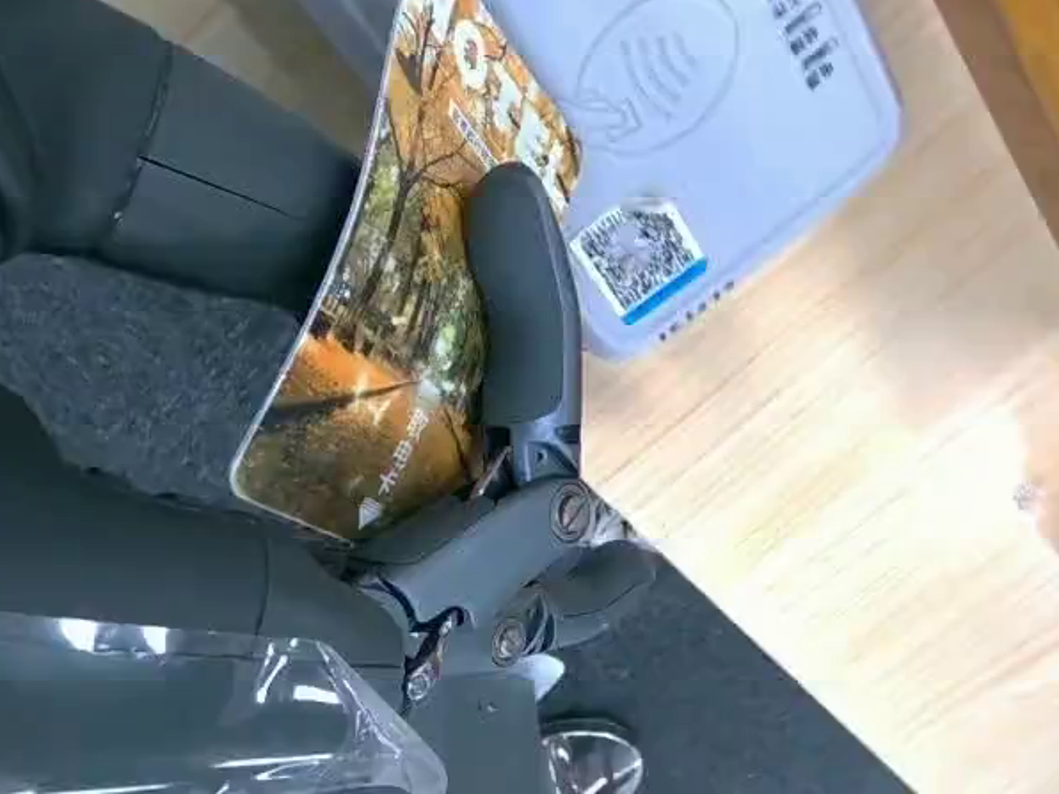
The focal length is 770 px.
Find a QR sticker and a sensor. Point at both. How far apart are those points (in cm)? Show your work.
QR sticker: pixel (638, 258), depth ≈ 16.1 cm
Sensor: pixel (734, 82), depth ≈ 14.9 cm
Offset across the image ≈ 3.6 cm
Depth offset = 16.1 - 14.9 = 1.2 cm
Distance = √(offset across the image² + depth offset²) = √(3.6² + 1.2²) = 3.8 cm
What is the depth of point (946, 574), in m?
0.273
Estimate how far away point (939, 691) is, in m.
0.305
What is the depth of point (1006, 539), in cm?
27.1
